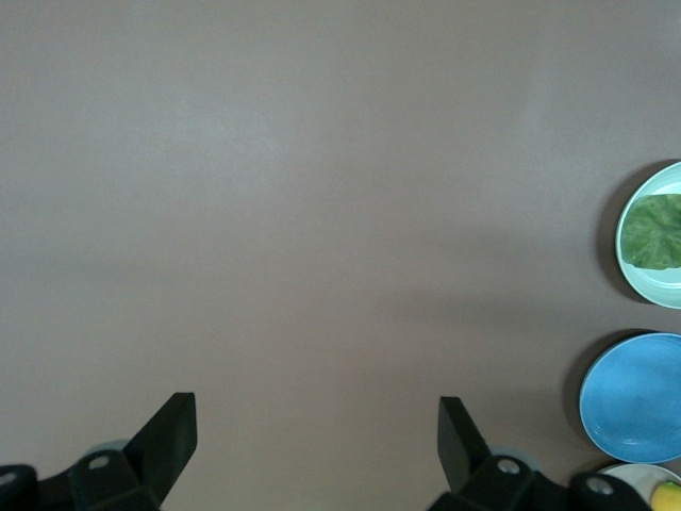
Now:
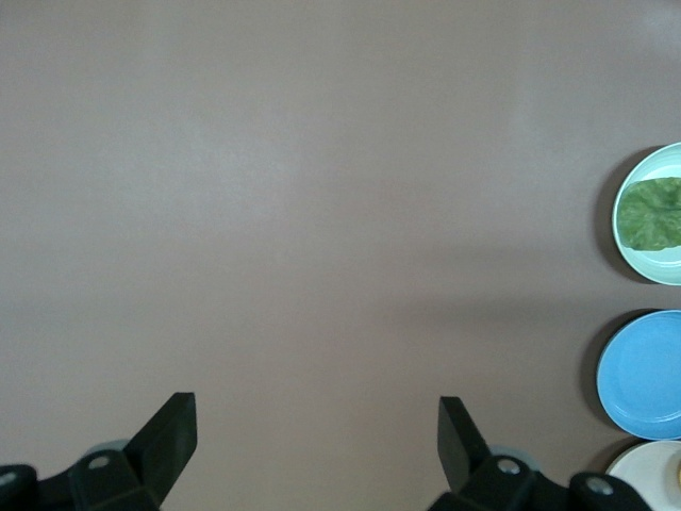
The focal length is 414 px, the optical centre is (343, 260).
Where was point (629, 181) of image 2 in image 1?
[639, 194]
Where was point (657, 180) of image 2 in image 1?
[668, 196]
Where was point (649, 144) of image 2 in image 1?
[666, 156]
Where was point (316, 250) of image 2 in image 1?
[302, 236]
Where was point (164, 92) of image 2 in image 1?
[151, 49]
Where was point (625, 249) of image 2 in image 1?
[625, 265]
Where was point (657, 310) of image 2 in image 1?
[651, 331]
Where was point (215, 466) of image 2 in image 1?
hidden
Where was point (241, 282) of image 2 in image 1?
[219, 263]
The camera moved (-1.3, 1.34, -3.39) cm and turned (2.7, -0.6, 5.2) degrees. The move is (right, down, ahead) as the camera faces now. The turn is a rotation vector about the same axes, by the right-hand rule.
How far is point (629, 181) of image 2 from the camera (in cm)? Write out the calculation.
Match in image 1: (639, 194)
Lens distortion: small
With the camera's turn undone = (639, 194) rotated by (-2.7, 0.6, -5.2) degrees = (637, 187)
Parallax in x = 637 - 629 = 8 px, too small to triangulate
Depth by eye ≈ 57.0 cm
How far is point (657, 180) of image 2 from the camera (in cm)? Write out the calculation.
Match in image 1: (668, 196)
Lens distortion: small
With the camera's turn undone = (668, 196) rotated by (-2.7, 0.6, -5.2) degrees = (666, 186)
Parallax in x = 666 - 657 = 9 px, too small to triangulate
Depth by eye ≈ 57.3 cm
